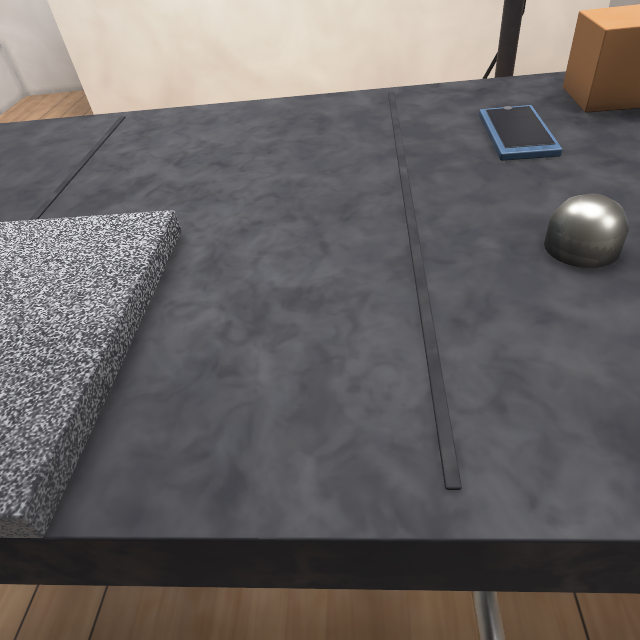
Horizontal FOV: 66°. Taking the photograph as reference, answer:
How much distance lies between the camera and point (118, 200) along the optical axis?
623 mm

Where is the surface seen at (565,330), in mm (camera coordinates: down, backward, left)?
(8, -385, -190)

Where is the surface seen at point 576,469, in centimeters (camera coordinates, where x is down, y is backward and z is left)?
(9.1, -30.2, -15.6)

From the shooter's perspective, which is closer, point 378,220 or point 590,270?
point 590,270

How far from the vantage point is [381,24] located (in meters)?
2.491

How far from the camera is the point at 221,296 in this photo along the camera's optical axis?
0.460 m

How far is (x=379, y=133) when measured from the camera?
2.256ft

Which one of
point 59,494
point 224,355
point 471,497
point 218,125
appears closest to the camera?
point 471,497

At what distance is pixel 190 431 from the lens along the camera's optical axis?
13.87 inches

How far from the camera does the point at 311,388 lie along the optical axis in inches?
14.54

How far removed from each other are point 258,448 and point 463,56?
9.119ft

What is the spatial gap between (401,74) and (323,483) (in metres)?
2.762

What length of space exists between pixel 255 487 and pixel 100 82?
120.23 inches

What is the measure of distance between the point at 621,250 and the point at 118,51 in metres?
2.910

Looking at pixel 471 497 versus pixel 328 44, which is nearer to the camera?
pixel 471 497

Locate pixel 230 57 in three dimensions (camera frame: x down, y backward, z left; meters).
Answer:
(-1.390, -2.630, 0.474)

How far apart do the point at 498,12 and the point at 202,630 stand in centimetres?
279.4

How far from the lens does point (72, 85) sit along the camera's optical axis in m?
3.499

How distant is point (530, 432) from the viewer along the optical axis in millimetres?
323

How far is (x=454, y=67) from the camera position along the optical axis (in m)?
2.611

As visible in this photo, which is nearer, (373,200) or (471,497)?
(471,497)

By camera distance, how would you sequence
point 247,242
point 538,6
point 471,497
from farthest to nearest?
point 538,6 > point 247,242 > point 471,497

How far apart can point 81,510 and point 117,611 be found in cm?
82.5
